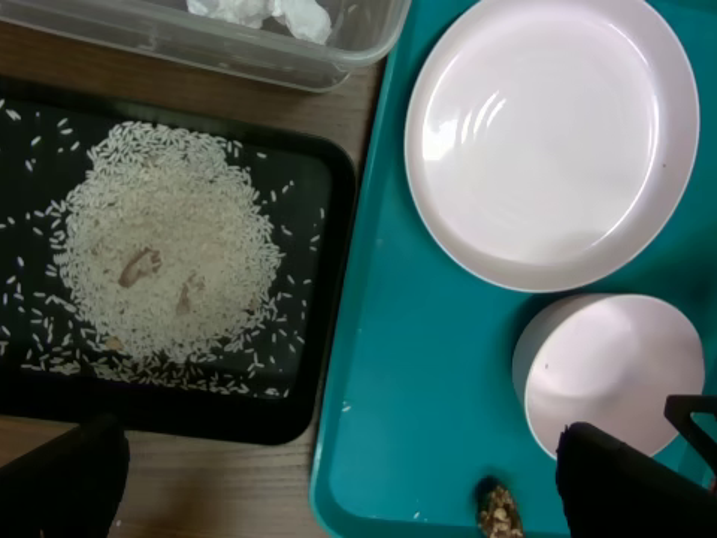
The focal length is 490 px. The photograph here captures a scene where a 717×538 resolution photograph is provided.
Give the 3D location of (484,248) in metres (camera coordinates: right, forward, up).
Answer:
(0.082, 0.320, 0.013)

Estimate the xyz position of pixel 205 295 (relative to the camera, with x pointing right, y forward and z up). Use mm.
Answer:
(-97, 306, -17)

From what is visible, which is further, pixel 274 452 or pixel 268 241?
pixel 274 452

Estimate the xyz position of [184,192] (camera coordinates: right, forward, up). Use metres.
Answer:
(-0.106, 0.291, 0.047)

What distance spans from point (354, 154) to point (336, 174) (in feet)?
0.057

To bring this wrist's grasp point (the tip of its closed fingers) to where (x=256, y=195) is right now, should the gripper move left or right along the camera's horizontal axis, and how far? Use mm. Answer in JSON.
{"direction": "left", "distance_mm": 60}

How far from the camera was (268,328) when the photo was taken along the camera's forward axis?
0.318m

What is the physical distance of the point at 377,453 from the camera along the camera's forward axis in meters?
0.348

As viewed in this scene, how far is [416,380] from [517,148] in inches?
6.61

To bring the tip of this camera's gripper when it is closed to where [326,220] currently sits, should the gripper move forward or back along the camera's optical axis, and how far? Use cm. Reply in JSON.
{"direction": "forward", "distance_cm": 21.3}

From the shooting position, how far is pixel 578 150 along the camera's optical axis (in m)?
0.316

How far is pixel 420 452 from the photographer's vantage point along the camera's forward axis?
352 mm

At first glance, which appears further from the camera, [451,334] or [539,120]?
[451,334]

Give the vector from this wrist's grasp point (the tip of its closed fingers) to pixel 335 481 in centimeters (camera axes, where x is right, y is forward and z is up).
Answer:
(-1.3, 25.3, -12.0)

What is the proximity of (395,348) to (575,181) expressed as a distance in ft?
0.532

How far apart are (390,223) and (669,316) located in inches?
7.50

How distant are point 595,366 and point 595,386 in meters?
0.015

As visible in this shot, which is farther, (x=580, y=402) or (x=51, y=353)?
(x=580, y=402)

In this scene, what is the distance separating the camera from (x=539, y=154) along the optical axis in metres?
0.313

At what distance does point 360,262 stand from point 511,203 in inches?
4.12

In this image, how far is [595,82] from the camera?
12.14 inches

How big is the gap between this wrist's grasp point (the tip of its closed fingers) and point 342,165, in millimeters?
218

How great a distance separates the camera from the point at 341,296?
12.22 inches

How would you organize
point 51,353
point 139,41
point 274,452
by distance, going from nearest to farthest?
1. point 139,41
2. point 51,353
3. point 274,452

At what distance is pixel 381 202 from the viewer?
1.016ft

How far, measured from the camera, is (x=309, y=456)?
345 millimetres

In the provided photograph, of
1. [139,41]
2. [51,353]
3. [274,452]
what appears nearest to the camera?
[139,41]
